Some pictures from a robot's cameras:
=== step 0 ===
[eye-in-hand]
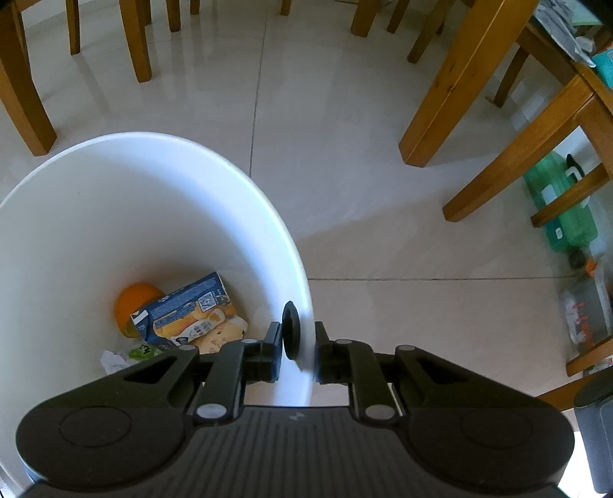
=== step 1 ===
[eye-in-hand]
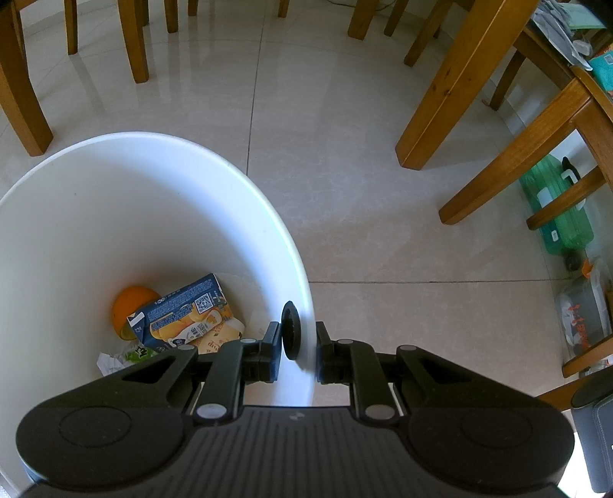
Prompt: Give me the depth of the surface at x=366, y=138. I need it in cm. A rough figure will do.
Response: 58 cm.

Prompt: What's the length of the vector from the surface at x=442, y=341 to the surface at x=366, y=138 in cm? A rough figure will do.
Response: 44 cm.

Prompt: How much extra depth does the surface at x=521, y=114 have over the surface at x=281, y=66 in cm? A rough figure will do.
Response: 20 cm.

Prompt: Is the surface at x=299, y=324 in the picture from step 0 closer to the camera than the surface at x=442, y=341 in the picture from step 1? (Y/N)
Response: Y.

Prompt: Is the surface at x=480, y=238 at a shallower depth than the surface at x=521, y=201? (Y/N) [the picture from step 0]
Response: Y.

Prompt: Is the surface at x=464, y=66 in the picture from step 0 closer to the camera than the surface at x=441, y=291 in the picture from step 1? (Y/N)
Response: Y.

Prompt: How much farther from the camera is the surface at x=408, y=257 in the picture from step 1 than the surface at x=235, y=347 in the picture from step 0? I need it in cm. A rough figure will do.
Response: 40 cm.

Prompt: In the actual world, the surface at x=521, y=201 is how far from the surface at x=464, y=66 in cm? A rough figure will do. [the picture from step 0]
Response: 50 cm.

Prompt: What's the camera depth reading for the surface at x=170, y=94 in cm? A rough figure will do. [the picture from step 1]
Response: 52 cm.

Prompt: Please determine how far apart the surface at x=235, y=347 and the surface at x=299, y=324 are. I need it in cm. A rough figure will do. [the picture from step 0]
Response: 4 cm.

